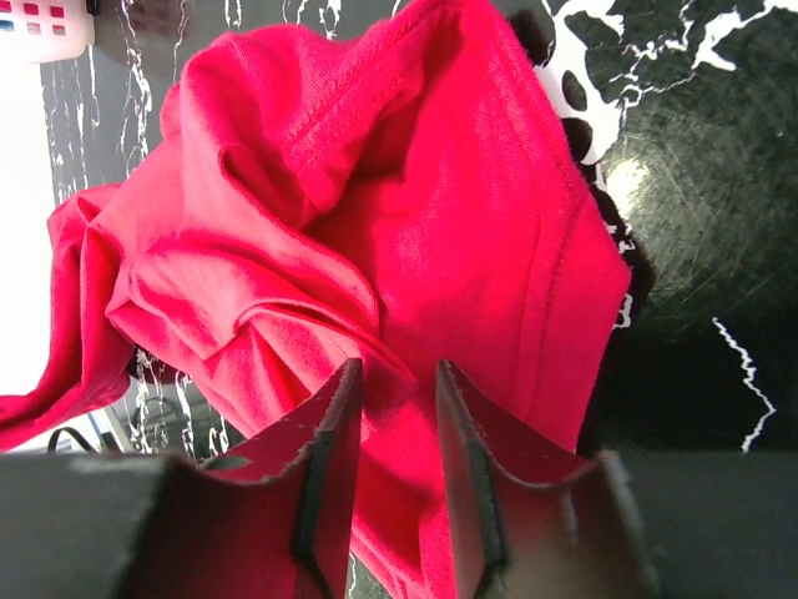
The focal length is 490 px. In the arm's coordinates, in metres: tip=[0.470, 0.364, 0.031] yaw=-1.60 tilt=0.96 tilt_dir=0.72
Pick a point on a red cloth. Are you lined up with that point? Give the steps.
Red cloth: at (372, 199)
Spot straight below the gripper: (398, 368)
Offset right in the picture: about -0.004 m
Offset up in the picture: about 0.051 m
Picture right, in the arm's axes = (cos(yaw), sin(yaw)) = (cos(-1.60), sin(-1.60)) = (-0.029, -1.000)
Picture up, in the arm's axes = (-sin(yaw), cos(yaw)) = (1.000, -0.029)
Move = offset right * picture right + offset up * picture up = -0.004 * (-0.029, -1.000) + 0.051 * (1.000, -0.029) = (0.051, 0.003) m
New position = tip + move = (0.470, 0.364) + (0.051, 0.003) = (0.521, 0.367) m
Distance to move = sqrt(0.051^2 + 0.003^2) = 0.051 m
Lined up (within 0.02 m)? 0.051 >= 0.02, so no
